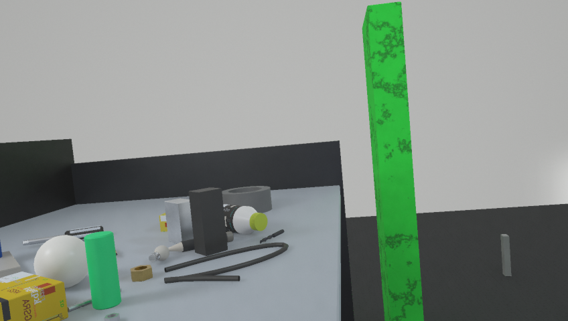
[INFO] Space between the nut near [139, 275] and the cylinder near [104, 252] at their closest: 0.06 m
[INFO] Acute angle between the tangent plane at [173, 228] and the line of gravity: 0°
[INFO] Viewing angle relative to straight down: 86°
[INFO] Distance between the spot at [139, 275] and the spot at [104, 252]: 0.10 m
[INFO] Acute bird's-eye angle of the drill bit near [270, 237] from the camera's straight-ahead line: 30°
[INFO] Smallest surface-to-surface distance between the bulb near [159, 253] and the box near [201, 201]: 0.04 m
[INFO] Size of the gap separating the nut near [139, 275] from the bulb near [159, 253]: 0.04 m
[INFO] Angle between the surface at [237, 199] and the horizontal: 90°
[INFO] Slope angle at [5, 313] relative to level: 90°
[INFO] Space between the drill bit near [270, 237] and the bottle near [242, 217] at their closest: 0.02 m
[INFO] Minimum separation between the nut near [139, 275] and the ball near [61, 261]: 0.05 m
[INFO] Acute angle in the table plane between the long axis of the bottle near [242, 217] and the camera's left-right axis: 44°
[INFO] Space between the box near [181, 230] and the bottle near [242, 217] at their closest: 0.05 m
